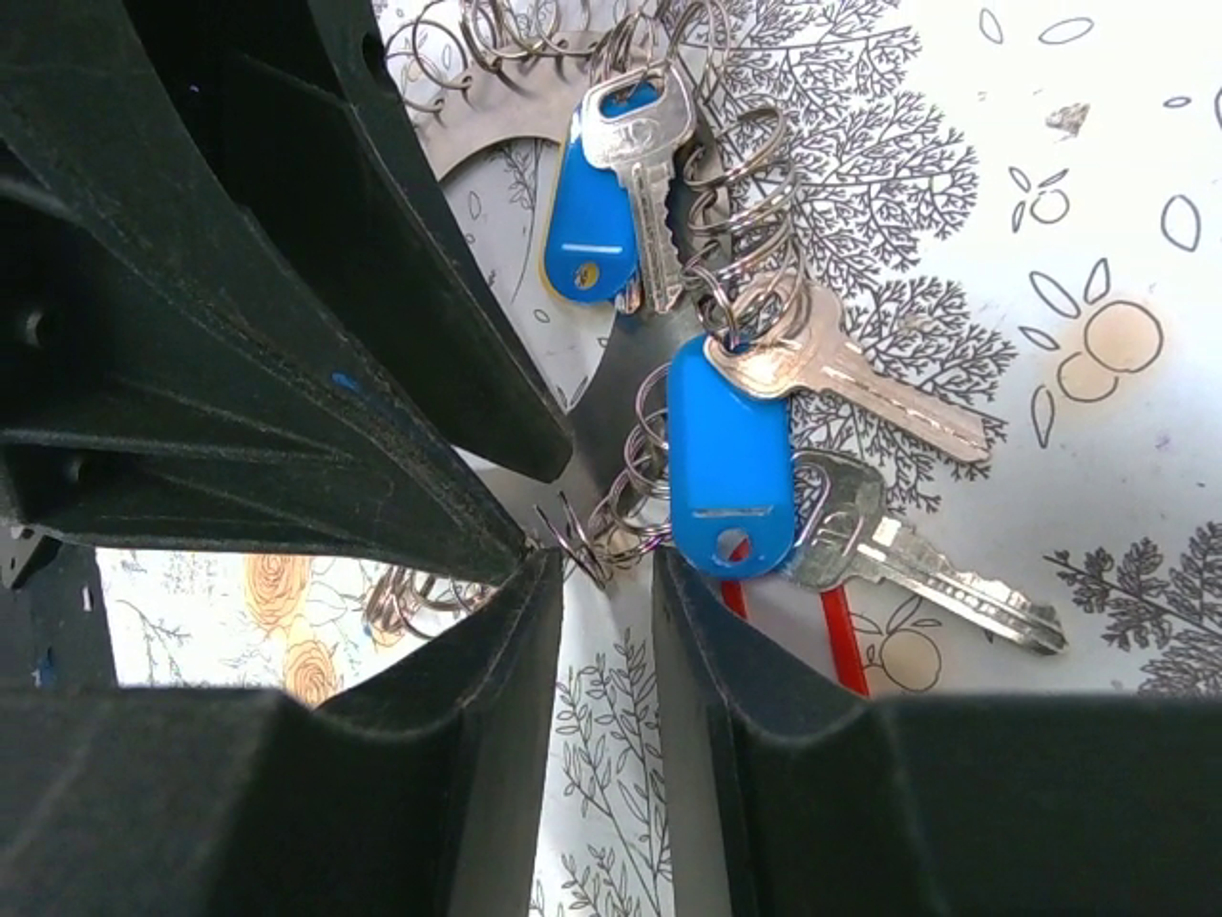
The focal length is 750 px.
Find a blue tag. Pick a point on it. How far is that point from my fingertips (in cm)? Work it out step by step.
Where the fingertips would meet: pixel (604, 563), depth ≈ 14.9 cm
Blue tag: pixel (732, 457), depth ≈ 13.6 cm
Ahead = object depth - fingertip depth = 13.6 - 14.9 = -1.3 cm
Right of the fingertips ≈ 2.3 cm
Down from the fingertips ≈ -2.1 cm
Distance = sqrt(ahead^2 + right^2 + down^2) = sqrt((-1.3)^2 + 2.3^2 + (-2.1)^2) = 3.4 cm
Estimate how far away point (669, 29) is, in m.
0.170
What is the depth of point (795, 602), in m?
0.136
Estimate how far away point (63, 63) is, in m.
0.073
